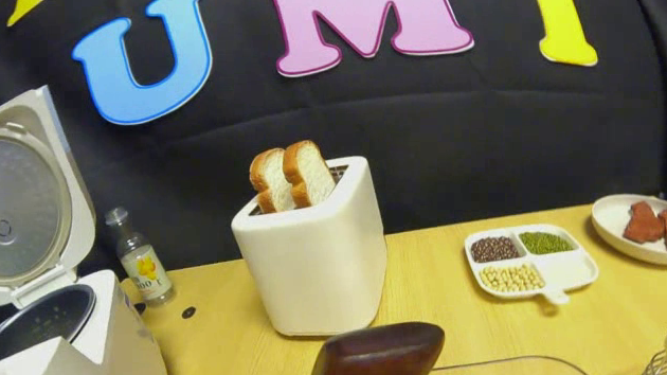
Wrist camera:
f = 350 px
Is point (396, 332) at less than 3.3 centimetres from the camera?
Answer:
no
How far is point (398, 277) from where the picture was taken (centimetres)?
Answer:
around 43.2 centimetres
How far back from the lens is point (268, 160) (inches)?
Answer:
around 13.7 inches
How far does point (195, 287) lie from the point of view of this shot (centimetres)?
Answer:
around 53.7 centimetres
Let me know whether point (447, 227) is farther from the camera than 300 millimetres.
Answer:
yes
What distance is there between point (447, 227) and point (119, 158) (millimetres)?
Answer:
around 649 millimetres
